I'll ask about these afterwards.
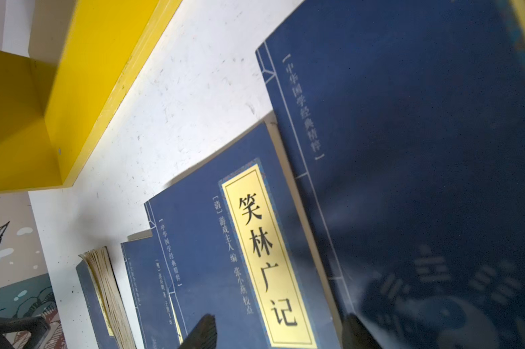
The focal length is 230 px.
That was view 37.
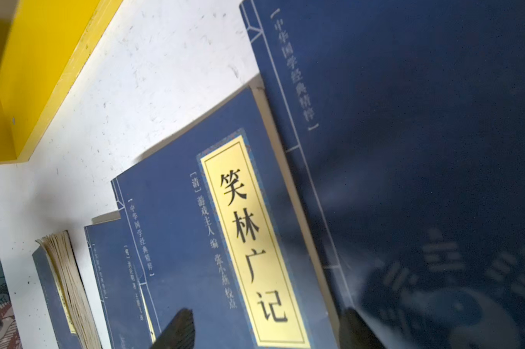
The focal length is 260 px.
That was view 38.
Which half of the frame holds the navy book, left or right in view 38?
Right.

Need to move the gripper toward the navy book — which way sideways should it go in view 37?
Right.

